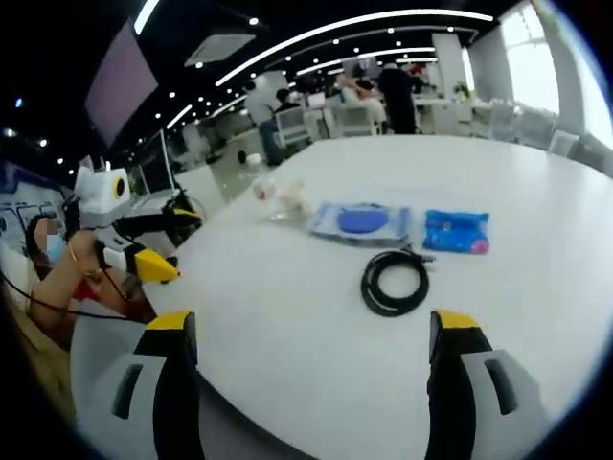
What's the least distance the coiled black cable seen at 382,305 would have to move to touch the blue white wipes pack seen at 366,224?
2.1 centimeters

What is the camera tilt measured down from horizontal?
34 degrees

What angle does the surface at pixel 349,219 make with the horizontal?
2 degrees

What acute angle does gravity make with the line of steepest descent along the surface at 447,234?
77 degrees

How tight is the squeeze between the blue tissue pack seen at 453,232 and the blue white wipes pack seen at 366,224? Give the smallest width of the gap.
3.0 centimeters

